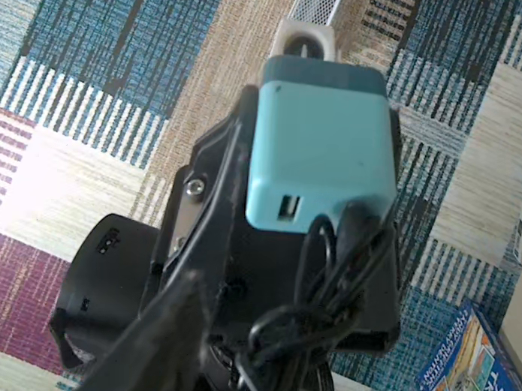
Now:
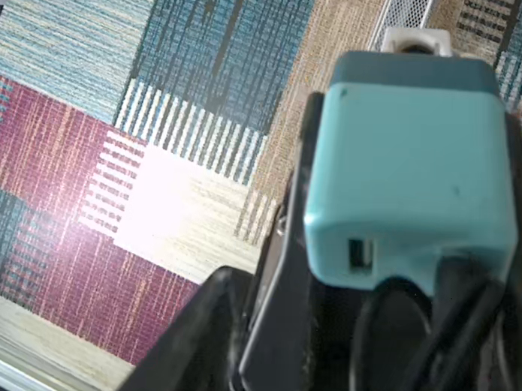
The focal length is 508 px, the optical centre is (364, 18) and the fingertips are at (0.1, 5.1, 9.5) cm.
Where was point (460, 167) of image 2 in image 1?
[362, 148]
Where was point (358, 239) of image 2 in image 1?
[289, 195]
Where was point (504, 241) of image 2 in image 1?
[387, 194]
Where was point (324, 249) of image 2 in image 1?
[263, 202]
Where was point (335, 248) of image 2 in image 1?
[272, 202]
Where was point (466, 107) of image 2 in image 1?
[366, 104]
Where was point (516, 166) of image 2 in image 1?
[395, 151]
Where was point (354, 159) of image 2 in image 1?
[289, 138]
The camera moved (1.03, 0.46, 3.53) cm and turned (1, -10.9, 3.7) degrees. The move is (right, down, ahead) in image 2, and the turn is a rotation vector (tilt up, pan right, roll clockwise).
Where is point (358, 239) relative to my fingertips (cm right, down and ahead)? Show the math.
Same point in image 1: (289, 195)
Lens distortion: small
With the camera's turn undone = (289, 195) rotated by (-1, 10.9, -3.7) degrees = (398, 205)
Disparity in x = 398 - 358 = 40 px
Pixels from centre = 398 - 364 = 34 px
Depth = (focal length * move right - pixels from centre * move ahead) / disparity = (508 * 1.03 - 34 * 3.53) / 40 = (523.24 - 120.02) / 40 = 403.22 / 40 = 10.1 cm
Right of the camera ≈ -0.1 cm
Down from the camera ≈ 4.1 cm
Offset = (right, down, depth) - fingertips = (-0.1, 4.1, 10.1) - (0.1, 5.1, 9.5) = (-0.2, -1.0, 0.6) cm
Between the fingers? maybe
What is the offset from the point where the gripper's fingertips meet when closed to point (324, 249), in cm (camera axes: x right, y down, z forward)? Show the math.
Same point in image 1: (263, 202)
Lens distortion: small
With the camera's turn undone = (263, 202) rotated by (-1, 10.9, -3.7) degrees = (373, 212)
Disparity in x = 373 - 324 = 49 px
Pixels from centre = 373 - 364 = 9 px
Depth = (focal length * move right - pixels from centre * move ahead) / disparity = (508 * 1.03 - 9 * 3.53) / 49 = (523.24 - 31.77) / 49 = 491.47 / 49 = 10.0 cm
Right of the camera ≈ -0.8 cm
Down from the camera ≈ 4.3 cm
Offset = (right, down, depth) - fingertips = (-0.8, 4.3, 10.0) - (0.1, 5.1, 9.5) = (-0.9, -0.8, 0.5) cm
Between the fingers? maybe
